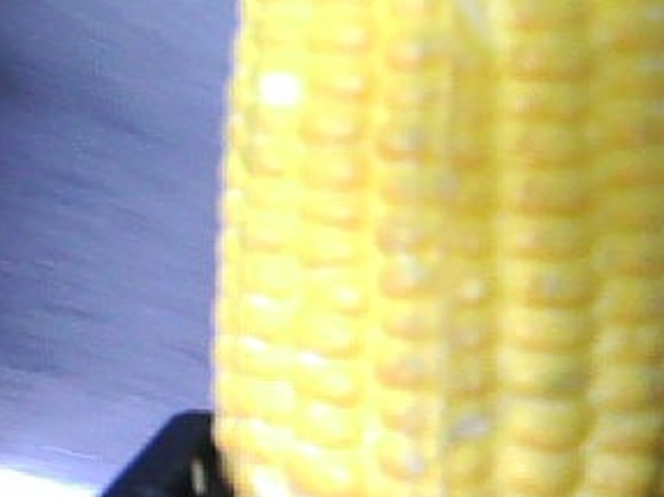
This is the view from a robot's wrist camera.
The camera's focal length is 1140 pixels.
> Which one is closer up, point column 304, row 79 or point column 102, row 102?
point column 304, row 79
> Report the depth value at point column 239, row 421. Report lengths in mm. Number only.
95
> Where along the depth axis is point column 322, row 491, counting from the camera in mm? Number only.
90
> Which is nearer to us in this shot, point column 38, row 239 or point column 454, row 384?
point column 454, row 384
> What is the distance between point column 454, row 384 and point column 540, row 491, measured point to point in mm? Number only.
11
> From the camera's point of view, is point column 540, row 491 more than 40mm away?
yep
